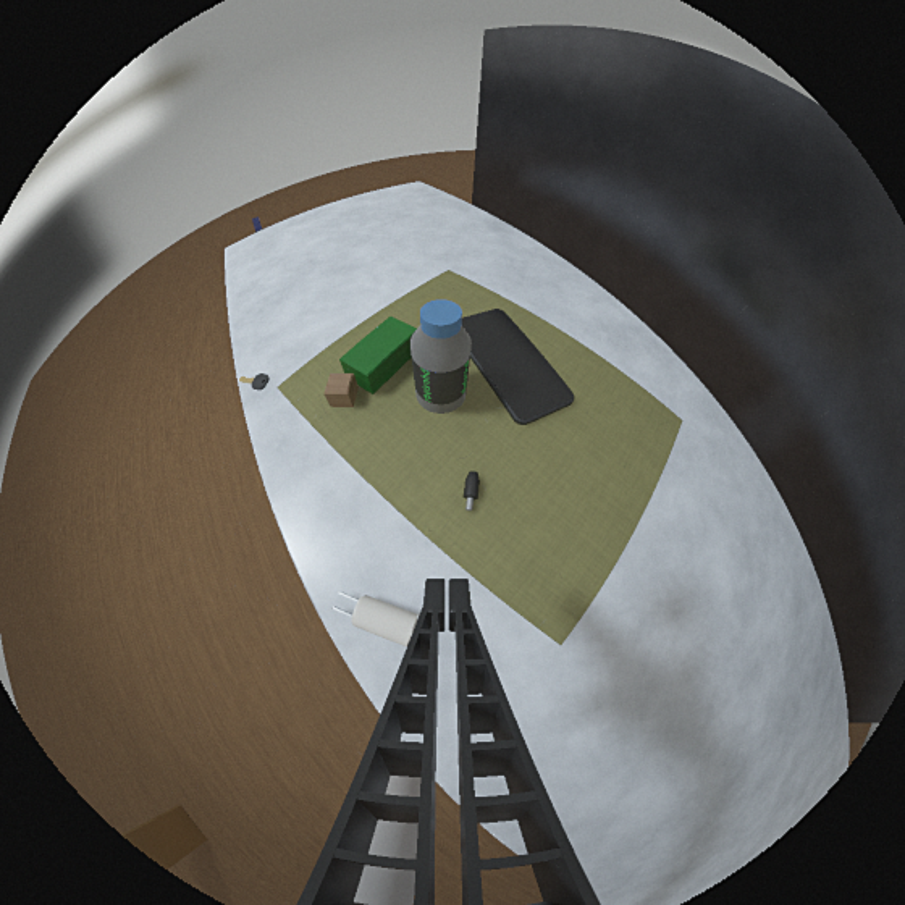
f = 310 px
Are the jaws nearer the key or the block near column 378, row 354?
The answer is the block.
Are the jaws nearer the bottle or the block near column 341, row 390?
The answer is the bottle.
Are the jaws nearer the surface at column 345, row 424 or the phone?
The answer is the surface at column 345, row 424.
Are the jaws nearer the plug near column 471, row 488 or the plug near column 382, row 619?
The answer is the plug near column 382, row 619.
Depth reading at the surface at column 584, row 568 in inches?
I'd say 9.1 inches.
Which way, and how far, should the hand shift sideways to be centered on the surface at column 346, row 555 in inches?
3.2 inches to the left or so.
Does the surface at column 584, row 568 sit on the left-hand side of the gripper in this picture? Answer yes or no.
no
